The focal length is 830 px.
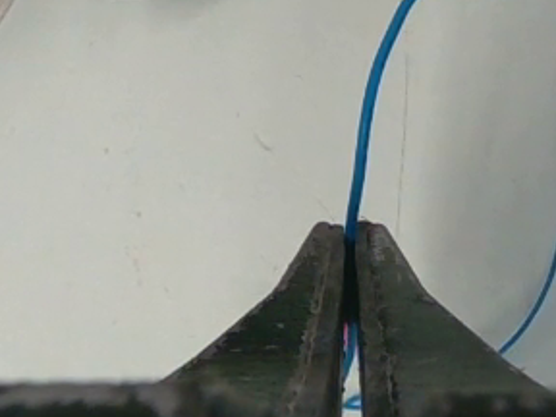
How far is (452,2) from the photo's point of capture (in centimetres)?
31.8

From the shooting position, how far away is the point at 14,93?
44.7 cm

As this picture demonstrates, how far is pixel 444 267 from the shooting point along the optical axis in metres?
0.306

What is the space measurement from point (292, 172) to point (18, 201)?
0.162 metres

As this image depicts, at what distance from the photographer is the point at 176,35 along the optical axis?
0.392 meters

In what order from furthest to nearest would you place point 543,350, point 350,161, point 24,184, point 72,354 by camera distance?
point 24,184
point 72,354
point 350,161
point 543,350

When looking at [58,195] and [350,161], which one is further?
[58,195]

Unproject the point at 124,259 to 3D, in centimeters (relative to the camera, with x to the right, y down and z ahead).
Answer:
(-6.9, 2.3, 39.1)

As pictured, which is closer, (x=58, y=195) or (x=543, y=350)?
(x=543, y=350)

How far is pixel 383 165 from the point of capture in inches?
12.83

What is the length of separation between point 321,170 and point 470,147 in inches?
2.53

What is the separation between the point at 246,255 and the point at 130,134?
91mm

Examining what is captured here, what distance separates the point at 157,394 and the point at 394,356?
0.053 m

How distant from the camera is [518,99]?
0.299 m

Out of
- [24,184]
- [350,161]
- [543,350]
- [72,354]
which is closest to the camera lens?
[543,350]

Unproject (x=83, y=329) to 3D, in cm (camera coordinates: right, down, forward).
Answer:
(-8.8, 5.5, 39.9)

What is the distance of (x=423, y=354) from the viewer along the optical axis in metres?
0.087

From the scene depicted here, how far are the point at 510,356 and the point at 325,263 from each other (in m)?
0.191

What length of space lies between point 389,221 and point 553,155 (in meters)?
0.068

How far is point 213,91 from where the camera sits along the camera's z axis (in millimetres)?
376

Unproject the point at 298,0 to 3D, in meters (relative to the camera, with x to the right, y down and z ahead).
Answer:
(0.009, -0.091, 0.358)

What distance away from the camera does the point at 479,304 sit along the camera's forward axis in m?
0.298
